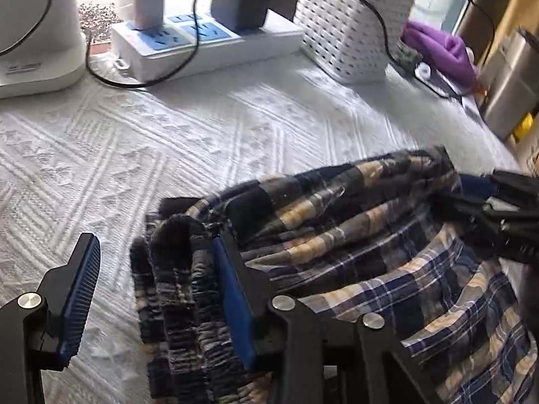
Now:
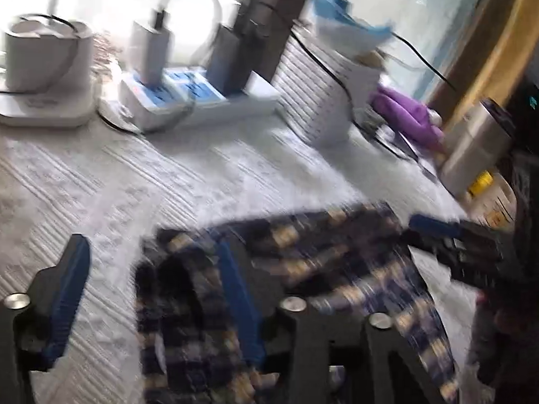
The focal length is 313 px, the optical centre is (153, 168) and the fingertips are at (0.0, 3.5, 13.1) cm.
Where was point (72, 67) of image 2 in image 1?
[51, 22]
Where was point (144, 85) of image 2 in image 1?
[140, 31]
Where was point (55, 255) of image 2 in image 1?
[37, 247]
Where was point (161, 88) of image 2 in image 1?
[162, 33]
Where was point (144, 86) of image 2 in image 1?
[141, 32]
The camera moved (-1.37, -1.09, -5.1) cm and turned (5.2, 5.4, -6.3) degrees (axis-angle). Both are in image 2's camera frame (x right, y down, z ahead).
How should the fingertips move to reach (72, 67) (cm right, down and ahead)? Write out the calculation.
Match in image 1: (51, 22)
Lens distortion: too large to triangulate
Depth ≈ 26.4 cm
Right of the camera ≈ -7.3 cm
Down from the camera ≈ -9.1 cm
Offset = (right, down, depth) - fingertips = (-7.3, -9.1, 26.4) - (0.0, 3.5, 13.1) = (-7.3, -12.6, 13.3) cm
Between the fingers? no
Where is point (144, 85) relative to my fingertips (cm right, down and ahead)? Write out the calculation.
Match in image 1: (140, 31)
Lens distortion: too large to triangulate
Depth ≈ 29.4 cm
Right of the camera ≈ -0.9 cm
Down from the camera ≈ -8.0 cm
Offset = (right, down, depth) - fingertips = (-0.9, -8.0, 29.4) - (0.0, 3.5, 13.1) = (-0.9, -11.5, 16.3) cm
Between the fingers? no
